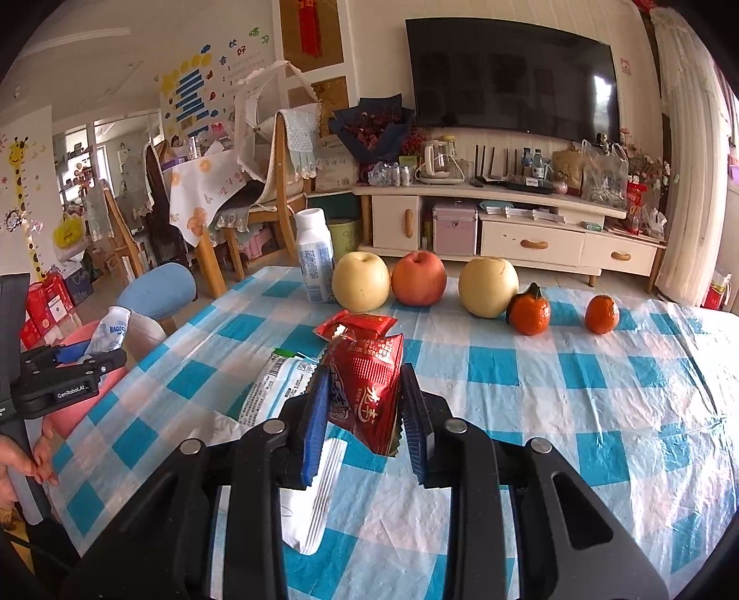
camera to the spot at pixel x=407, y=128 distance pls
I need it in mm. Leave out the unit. 1250
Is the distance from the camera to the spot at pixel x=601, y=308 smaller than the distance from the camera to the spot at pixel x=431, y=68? yes
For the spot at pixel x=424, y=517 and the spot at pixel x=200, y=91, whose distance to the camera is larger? spot at pixel x=200, y=91
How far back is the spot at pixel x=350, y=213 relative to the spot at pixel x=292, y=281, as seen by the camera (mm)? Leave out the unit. 1022
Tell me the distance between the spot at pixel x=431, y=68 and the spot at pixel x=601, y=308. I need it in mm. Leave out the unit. 1501
